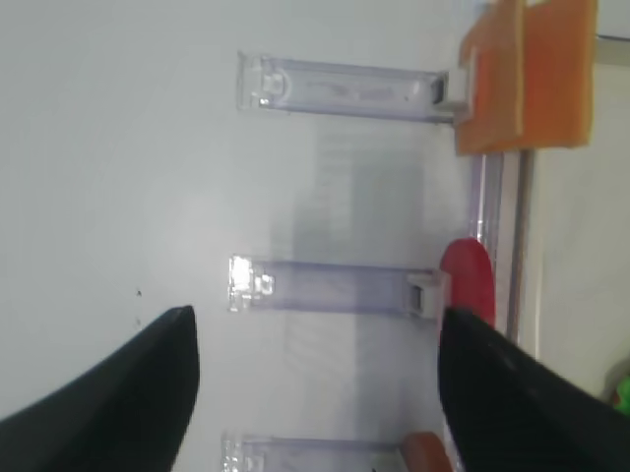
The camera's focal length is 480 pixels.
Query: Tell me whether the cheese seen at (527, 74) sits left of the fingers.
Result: no
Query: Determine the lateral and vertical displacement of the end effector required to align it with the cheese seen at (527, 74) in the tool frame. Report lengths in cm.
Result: Go 11.1 centimeters right and 4.6 centimeters up.
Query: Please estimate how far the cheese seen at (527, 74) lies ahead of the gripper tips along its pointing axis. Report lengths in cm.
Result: About 15.9 centimeters along the axis.
